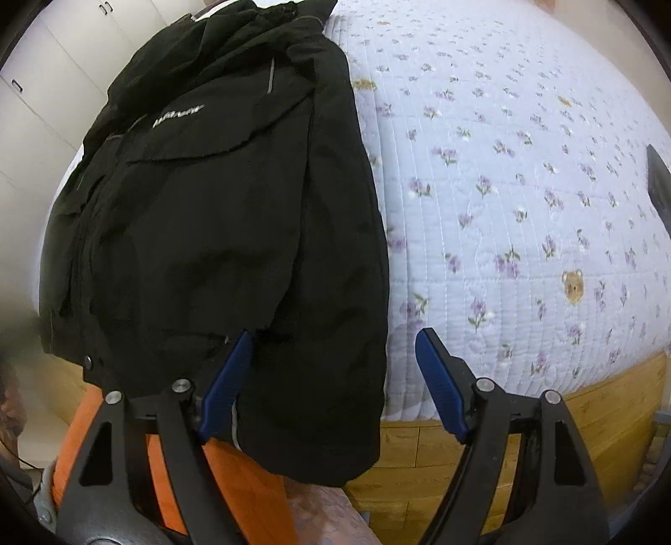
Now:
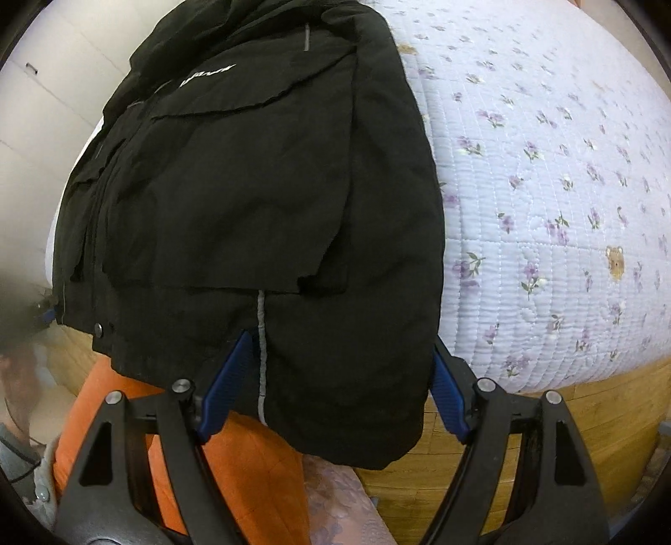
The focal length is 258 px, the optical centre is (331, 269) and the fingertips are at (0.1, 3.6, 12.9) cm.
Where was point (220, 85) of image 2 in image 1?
[190, 129]
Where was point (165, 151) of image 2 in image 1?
[142, 196]
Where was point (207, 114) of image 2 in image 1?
[178, 160]
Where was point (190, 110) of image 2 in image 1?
[162, 155]
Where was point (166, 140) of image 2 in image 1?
[142, 184]
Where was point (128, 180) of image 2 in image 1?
[109, 222]
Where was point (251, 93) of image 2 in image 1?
[218, 139]
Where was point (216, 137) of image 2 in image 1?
[187, 185]
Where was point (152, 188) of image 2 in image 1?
[130, 232]
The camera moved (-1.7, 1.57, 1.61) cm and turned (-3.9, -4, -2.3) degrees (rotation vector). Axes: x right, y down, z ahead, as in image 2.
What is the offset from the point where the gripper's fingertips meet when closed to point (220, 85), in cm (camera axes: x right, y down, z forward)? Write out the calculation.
In image 1: (190, 129)
Lens distortion: too large to triangulate
Depth by eye ≈ 14.7 cm
Right of the camera ≈ -8.5 cm
Down from the camera ≈ -14.2 cm
Offset = (right, down, depth) − fingertips = (-8.5, -14.2, 14.7) − (0.1, 3.6, 12.9) = (-8.6, -17.8, 1.8) cm
If I closed now, would that point be between the fingertips? no
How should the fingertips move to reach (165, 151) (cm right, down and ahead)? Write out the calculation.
In image 1: (142, 196)
Lens distortion: too large to triangulate
Depth by eye ≈ 14.1 cm
Right of the camera ≈ -11.7 cm
Down from the camera ≈ -8.4 cm
Offset = (right, down, depth) − fingertips = (-11.7, -8.4, 14.1) − (0.1, 3.6, 12.9) = (-11.8, -12.0, 1.2) cm
If I closed now, would that point be between the fingertips? no
